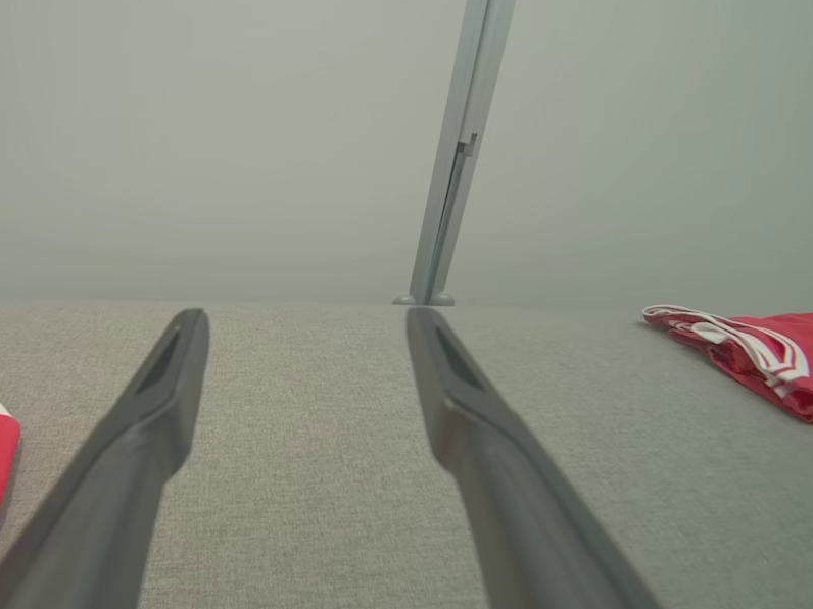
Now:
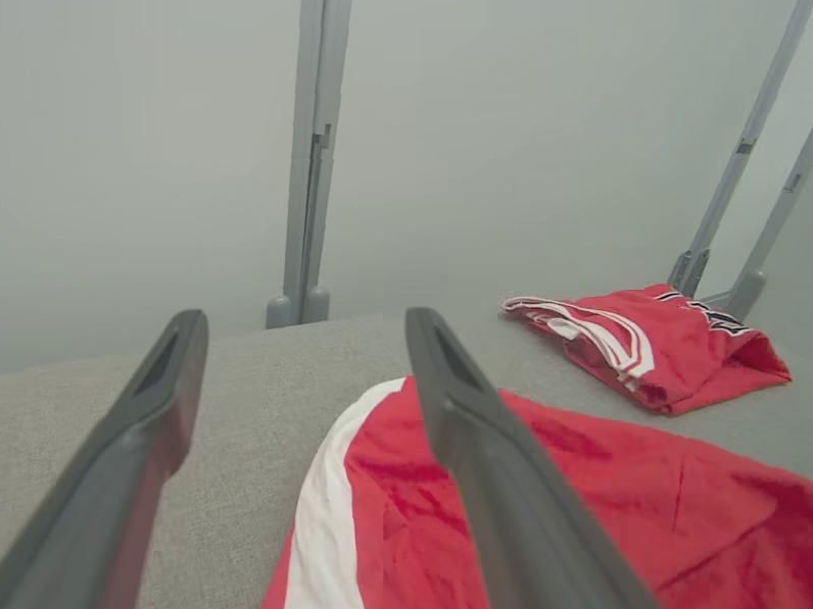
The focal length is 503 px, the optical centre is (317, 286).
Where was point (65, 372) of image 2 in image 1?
[228, 301]
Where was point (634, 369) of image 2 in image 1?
[786, 373]
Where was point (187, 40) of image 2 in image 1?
[358, 45]
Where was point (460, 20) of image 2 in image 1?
[620, 41]
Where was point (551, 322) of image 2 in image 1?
[696, 327]
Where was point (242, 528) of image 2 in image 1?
[375, 425]
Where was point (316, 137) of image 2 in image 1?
[460, 145]
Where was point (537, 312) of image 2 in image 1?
[681, 319]
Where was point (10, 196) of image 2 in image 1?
[192, 168]
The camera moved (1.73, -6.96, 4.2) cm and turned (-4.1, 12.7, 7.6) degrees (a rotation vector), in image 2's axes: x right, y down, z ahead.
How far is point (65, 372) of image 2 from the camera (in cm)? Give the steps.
Match in image 1: (228, 301)
Lens distortion: small
Without the rotation = (228, 301) rotated by (4.1, -12.7, -7.6) degrees = (107, 285)
Shift in y = 285 - 372 = -87 px
Pixels from centre = 285 - 286 = -1 px
Depth = (focal length * move down - pixels from centre * move ahead) / shift = (503 * (-6.96) - (-1) * 4.2) / (-87) = (-3500.88 - (-4.2)) / (-87) = -3496.68 / (-87) = 40.2 cm
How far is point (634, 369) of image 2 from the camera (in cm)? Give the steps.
Match in image 1: (786, 373)
Lens distortion: too large to triangulate
Depth ≈ 39.1 cm
